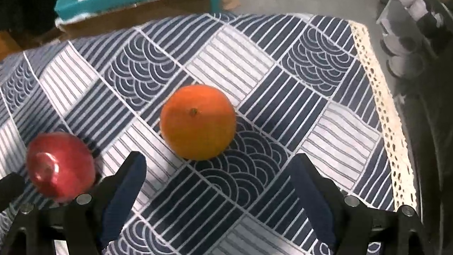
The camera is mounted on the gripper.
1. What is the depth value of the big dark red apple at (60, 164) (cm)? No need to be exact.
Roughly 15 cm from the viewpoint.
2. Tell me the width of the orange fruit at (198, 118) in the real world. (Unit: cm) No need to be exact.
Around 6 cm, I'd say.
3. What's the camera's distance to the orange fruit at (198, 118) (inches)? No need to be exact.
7 in from the camera.
